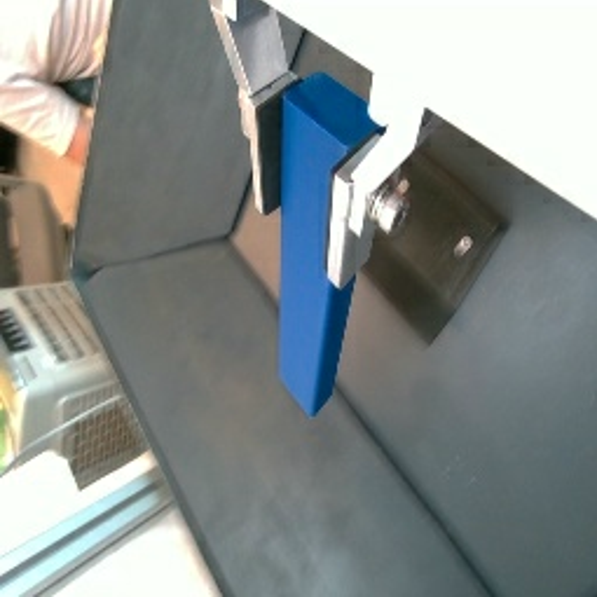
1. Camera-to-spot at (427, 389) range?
around 393 millimeters
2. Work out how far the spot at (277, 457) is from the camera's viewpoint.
around 430 millimeters
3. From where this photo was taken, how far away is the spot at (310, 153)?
around 128 millimeters
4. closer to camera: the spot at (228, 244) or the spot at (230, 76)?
the spot at (230, 76)
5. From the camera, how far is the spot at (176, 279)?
around 535 millimeters
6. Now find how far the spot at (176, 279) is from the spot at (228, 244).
around 85 millimeters
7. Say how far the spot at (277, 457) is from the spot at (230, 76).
around 356 millimeters
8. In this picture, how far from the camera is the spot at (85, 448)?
around 1010 millimeters
